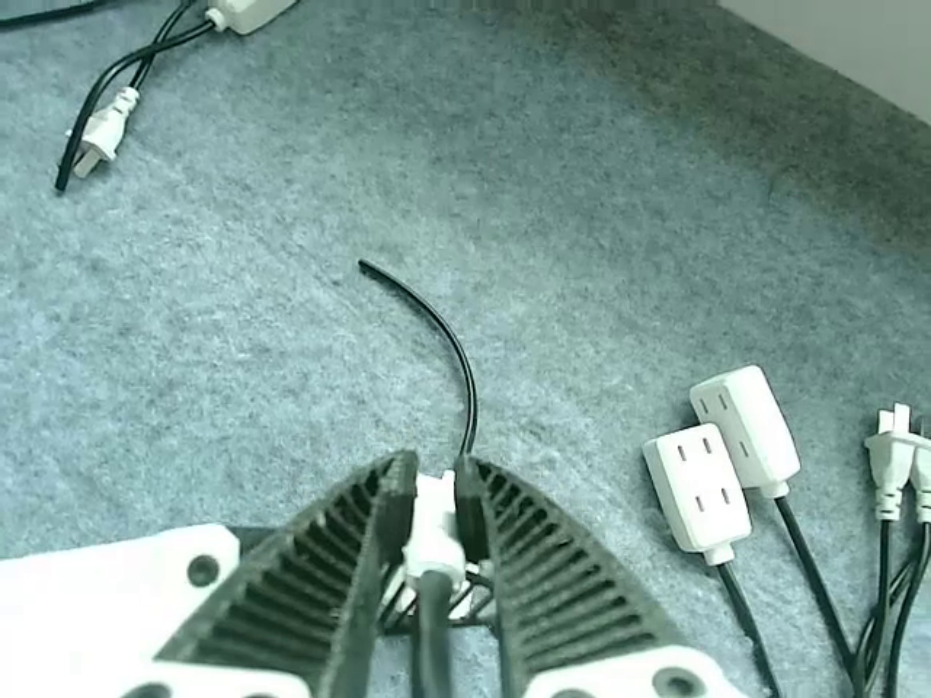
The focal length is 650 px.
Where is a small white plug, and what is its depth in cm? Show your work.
Position in the image: (105, 130)
Edge pixels: (87, 175), (121, 89)
Size in pixels = √((121 − 87)² + (175 − 89)²) = 92 px
True size ≈ 4.7 cm
Depth = focal length × true size ÷ size in pixels = 650 × 4.7 ÷ 92 = 33.2 cm
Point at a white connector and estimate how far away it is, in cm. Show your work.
Position in the image: (700, 493)
Edge pixels: (679, 432), (722, 562)
Size in pixels = √((722 − 679)² + (562 − 432)²) = 137 px
True size ≈ 5.6 cm
Depth = focal length × true size ÷ size in pixels = 650 × 5.6 ÷ 137 = 26.6 cm
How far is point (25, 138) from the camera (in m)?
0.324
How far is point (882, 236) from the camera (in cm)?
35.9
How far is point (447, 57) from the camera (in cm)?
37.3
